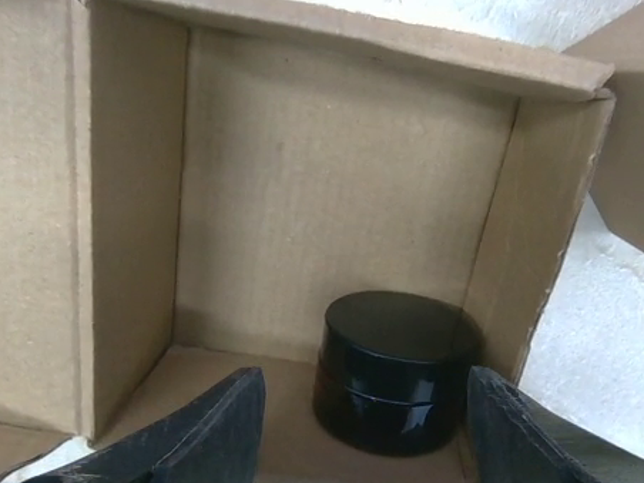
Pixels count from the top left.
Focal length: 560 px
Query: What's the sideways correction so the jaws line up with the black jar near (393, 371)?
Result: right by 0.8 centimetres
